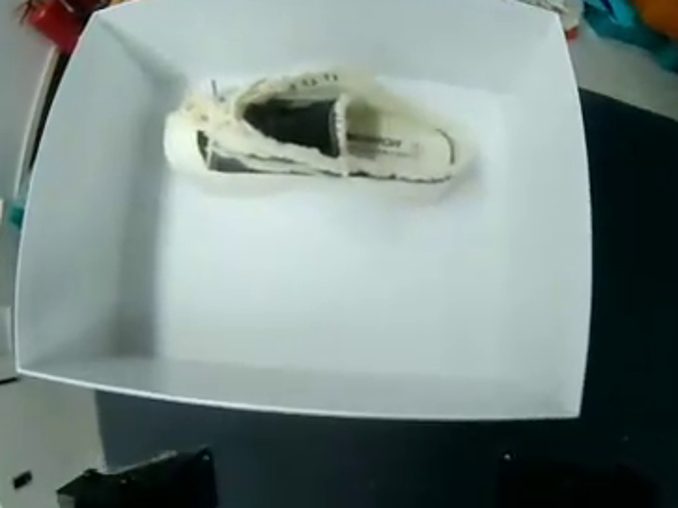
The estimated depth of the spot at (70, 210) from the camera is 25.8cm.
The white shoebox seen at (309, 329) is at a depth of 33.9cm.
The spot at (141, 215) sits 35.4cm from the camera.
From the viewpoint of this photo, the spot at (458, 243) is 34.5cm away.
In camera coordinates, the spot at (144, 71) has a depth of 32.8cm.
